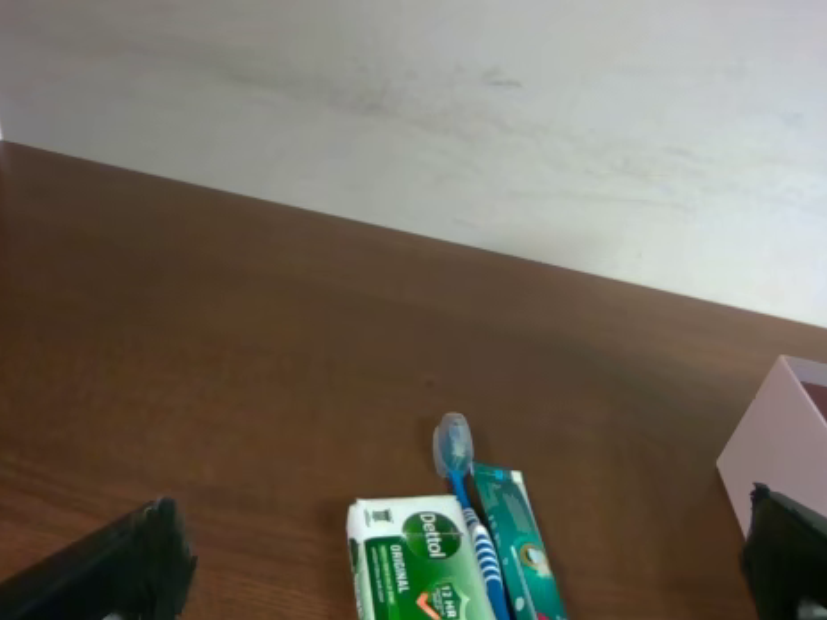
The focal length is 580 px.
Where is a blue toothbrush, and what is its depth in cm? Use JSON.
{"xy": [453, 446], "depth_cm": 33.0}
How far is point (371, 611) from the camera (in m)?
0.228
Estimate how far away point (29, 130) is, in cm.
61.4
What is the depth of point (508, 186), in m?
0.593
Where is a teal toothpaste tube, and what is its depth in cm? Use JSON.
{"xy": [532, 587], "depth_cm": 26.3}
